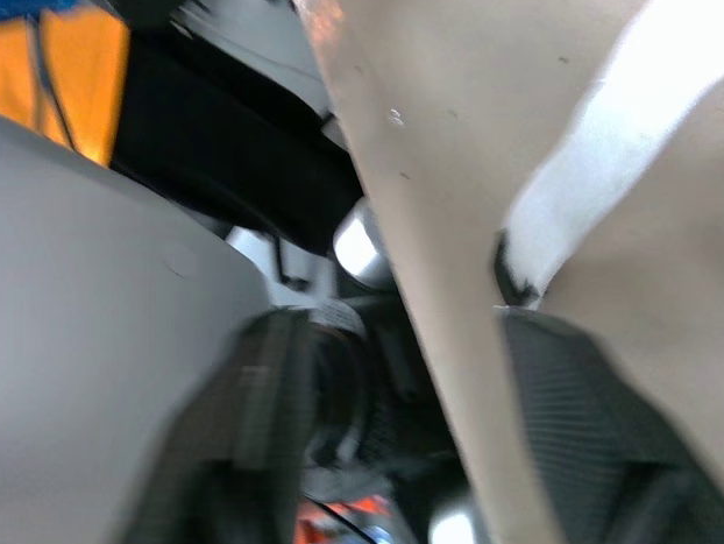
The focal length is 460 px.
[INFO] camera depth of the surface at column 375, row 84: 20.6cm
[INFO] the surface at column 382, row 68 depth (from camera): 20.3cm
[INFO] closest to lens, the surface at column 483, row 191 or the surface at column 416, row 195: the surface at column 483, row 191
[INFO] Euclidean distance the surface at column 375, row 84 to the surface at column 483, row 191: 8.7cm
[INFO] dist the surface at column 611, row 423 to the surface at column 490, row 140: 11.1cm
